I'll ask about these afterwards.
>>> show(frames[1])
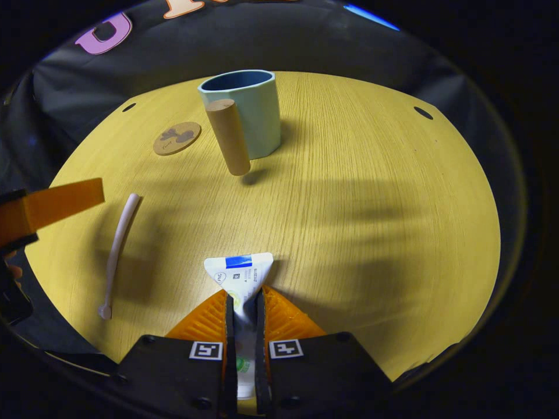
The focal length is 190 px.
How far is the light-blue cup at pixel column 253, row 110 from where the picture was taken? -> 5.5 inches
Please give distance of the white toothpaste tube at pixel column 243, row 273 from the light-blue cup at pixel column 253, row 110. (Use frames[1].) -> 5.9 inches
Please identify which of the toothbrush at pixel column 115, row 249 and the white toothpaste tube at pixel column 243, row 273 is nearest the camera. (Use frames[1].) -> the white toothpaste tube
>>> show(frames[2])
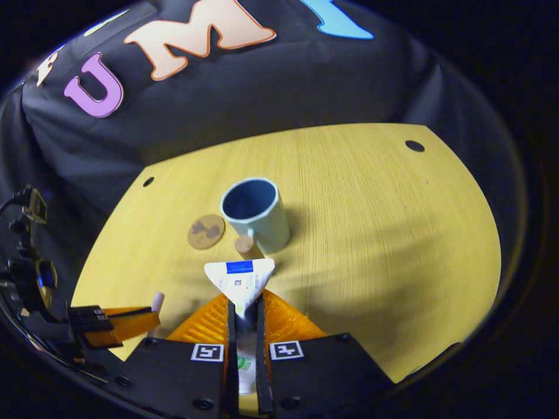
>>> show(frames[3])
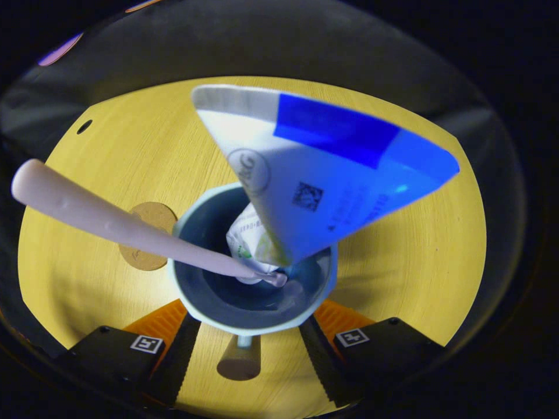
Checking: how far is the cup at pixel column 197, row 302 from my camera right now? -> 2.6 inches
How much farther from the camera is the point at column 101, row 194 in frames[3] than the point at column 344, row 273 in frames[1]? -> 0.9 inches
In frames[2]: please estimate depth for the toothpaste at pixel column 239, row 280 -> 4.5 inches
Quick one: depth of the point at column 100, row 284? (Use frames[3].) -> 4.9 inches
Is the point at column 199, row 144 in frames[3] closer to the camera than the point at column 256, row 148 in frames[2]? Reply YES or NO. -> YES
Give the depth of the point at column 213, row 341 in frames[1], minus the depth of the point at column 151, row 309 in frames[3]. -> -2.5 inches
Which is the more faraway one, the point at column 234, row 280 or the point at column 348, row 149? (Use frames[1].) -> the point at column 348, row 149
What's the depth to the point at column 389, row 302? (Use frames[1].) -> 4.9 inches
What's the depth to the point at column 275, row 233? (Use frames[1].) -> 6.2 inches
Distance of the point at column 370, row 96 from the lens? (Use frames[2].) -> 14.9 inches
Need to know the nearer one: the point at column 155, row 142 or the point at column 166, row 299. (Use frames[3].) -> the point at column 166, row 299
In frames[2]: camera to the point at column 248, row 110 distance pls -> 17.6 inches
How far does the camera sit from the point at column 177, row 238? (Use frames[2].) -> 12.8 inches
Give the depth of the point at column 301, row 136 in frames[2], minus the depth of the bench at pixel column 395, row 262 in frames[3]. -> 12.0 inches
